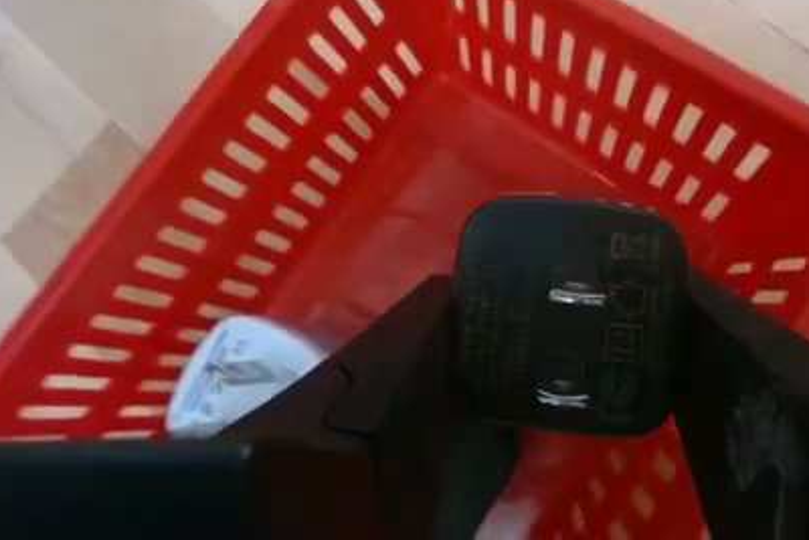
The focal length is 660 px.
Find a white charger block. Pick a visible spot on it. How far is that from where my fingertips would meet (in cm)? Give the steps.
Where the fingertips would meet: at (562, 297), depth ≈ 11.0 cm
White charger block: at (251, 358), depth ≈ 13.0 cm
Ahead = object depth - fingertip depth = 13.0 - 11.0 = 2.0 cm
Right of the fingertips ≈ -6.0 cm
Down from the fingertips ≈ 1.6 cm
Total distance = √(ahead² + right² + down²) = √(2.0² + (-6.0)² + 1.6²) = 6.5 cm
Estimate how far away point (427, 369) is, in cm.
8.3
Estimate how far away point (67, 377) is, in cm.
13.6
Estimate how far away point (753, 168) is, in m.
0.13
